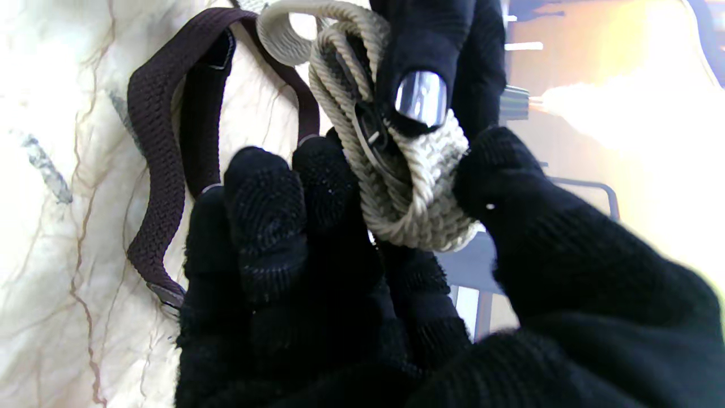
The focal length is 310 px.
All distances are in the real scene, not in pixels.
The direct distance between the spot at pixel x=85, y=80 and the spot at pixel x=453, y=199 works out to 20.9 centimeters.
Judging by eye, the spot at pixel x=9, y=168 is 14.6 centimeters from the camera.
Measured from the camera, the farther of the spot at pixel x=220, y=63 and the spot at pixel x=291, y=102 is the spot at pixel x=291, y=102.
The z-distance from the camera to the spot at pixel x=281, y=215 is 7.8 centimeters.
